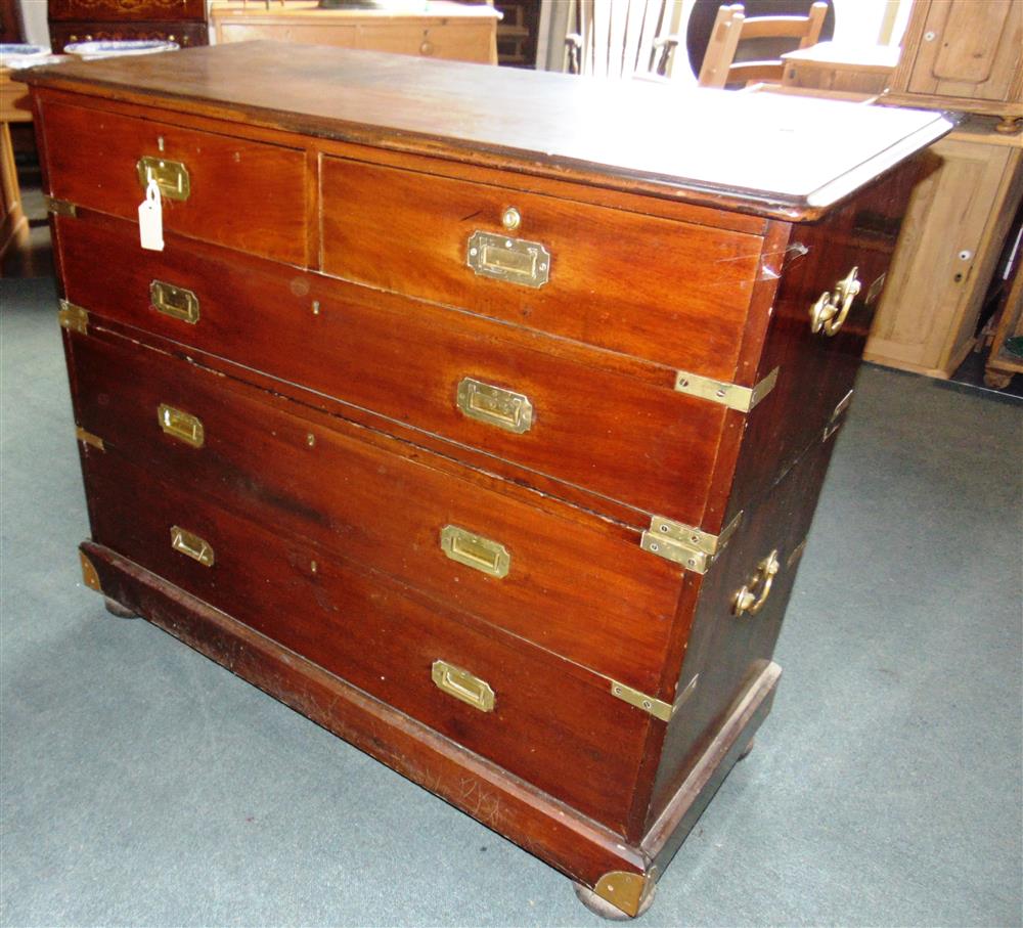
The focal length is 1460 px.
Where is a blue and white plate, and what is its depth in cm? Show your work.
Pixel: (118, 48)
Endpoints: (64, 51), (177, 45)
Apparent size = sqrt((177 - 64)^2 + (51 - 45)^2) = 113 px
Actual size ≈ 27.5 cm
Distance = focal length * actual size / apparent size = 1460 * 27.5 / 113 = 355.3 cm
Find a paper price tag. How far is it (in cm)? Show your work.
Pixel: (151, 219)
Endpoints: (150, 177), (151, 251)
Apparent size = sqrt((151 - 150)^2 + (251 - 177)^2) = 74 px
Actual size ≈ 10.4 cm
Distance = focal length * actual size / apparent size = 1460 * 10.4 / 74 = 205.2 cm
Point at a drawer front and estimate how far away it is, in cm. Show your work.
Pixel: (421, 366)
Endpoints: (63, 249), (713, 464)
Apparent size = sqrt((713 - 63)^2 + (464 - 249)^2) = 685 px
Actual size ≈ 87.2 cm
Distance = focal length * actual size / apparent size = 1460 * 87.2 / 685 = 185.9 cm
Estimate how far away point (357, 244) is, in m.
1.859
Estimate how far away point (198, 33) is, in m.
3.784
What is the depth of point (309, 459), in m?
2.065
